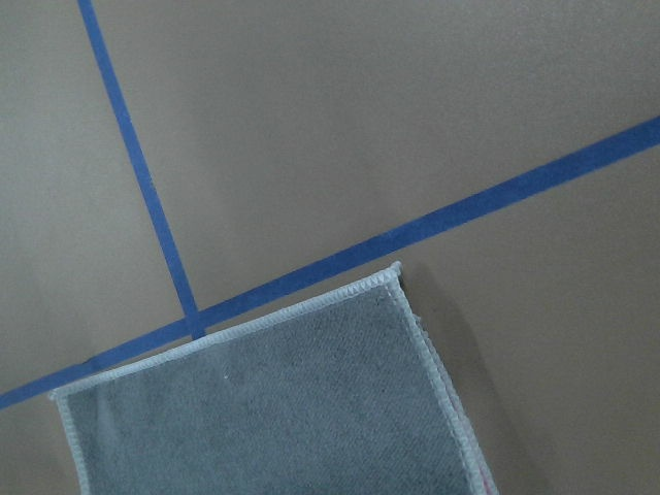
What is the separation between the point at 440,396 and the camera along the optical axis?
21.6cm

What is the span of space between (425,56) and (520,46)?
1.57 inches

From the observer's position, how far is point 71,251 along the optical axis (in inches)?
12.10

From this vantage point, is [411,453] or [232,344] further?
[232,344]

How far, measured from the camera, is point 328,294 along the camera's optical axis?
0.236 metres

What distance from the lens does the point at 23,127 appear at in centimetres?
32.2

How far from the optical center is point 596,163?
189mm

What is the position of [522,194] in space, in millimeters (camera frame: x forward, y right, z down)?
(201, 81, -22)

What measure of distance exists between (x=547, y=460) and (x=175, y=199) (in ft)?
0.743

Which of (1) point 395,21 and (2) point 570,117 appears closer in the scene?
(2) point 570,117

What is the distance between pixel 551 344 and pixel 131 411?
0.789 ft

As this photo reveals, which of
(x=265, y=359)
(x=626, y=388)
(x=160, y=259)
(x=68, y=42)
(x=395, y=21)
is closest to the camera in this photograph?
(x=626, y=388)

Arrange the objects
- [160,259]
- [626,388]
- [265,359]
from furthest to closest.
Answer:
[160,259] → [265,359] → [626,388]

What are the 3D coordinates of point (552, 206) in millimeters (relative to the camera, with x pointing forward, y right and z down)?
(196, 92, -16)

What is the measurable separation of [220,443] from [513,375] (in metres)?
0.162

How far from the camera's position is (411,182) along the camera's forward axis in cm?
21.9

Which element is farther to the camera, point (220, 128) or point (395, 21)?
point (220, 128)

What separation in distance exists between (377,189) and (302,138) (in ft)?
0.157

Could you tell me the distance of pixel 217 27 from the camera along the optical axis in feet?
0.845

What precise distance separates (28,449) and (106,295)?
13.7 centimetres

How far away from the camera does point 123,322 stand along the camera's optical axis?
0.956ft

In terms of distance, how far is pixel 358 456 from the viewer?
232 mm

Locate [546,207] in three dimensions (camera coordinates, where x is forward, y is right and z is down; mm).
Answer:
(197, 89, -16)
